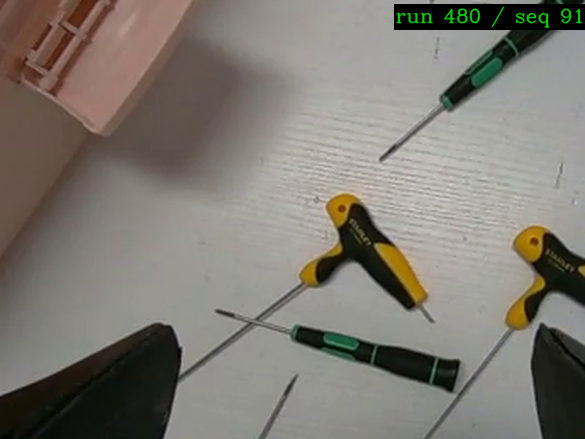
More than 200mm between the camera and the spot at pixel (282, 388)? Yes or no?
yes
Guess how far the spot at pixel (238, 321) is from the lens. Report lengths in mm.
The scene depth at the spot at pixel (238, 321) is 405mm.
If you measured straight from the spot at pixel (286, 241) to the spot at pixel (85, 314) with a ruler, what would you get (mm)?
The 3D distance between the spot at pixel (286, 241) and the spot at pixel (85, 314) comes to 135mm.
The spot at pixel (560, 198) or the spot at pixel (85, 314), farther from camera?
Comparing how far the spot at pixel (560, 198) and the spot at pixel (85, 314) are from the camera, the farther is the spot at pixel (85, 314).
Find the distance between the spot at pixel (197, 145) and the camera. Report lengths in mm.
From where the picture was taken, the spot at pixel (197, 145) is about 425mm away.
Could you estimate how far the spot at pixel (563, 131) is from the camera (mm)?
In camera coordinates, the spot at pixel (563, 131) has a depth of 371mm.
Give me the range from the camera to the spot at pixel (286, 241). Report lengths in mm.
The distance between the lens and the spot at pixel (286, 241) is 404mm.
